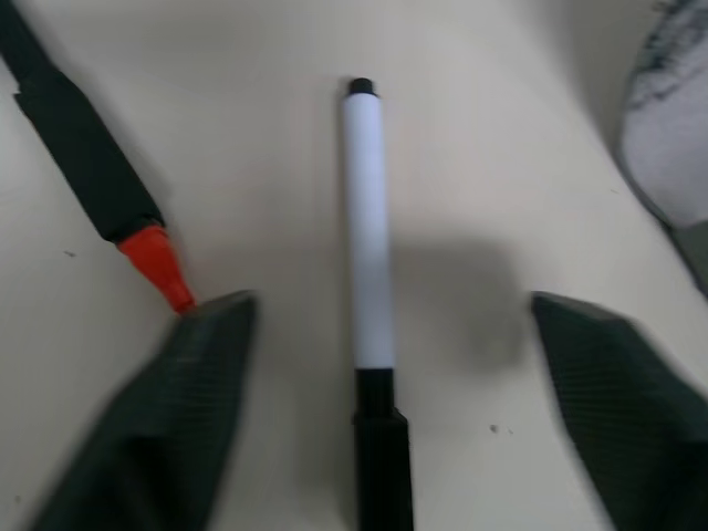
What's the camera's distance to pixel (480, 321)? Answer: The depth is 0.103 metres.
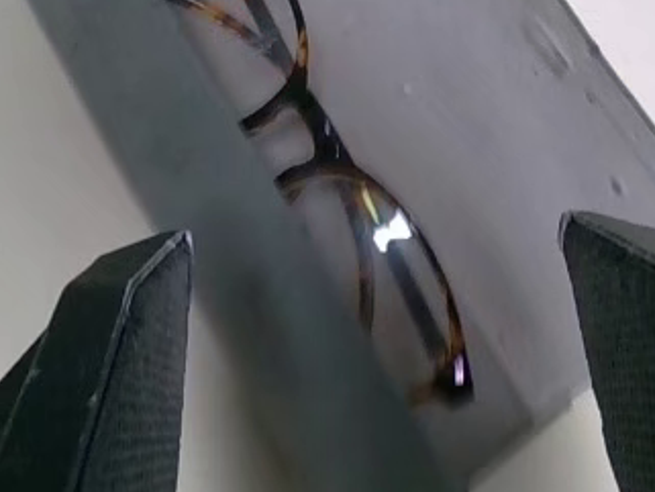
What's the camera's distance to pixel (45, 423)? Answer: The depth is 0.064 metres.
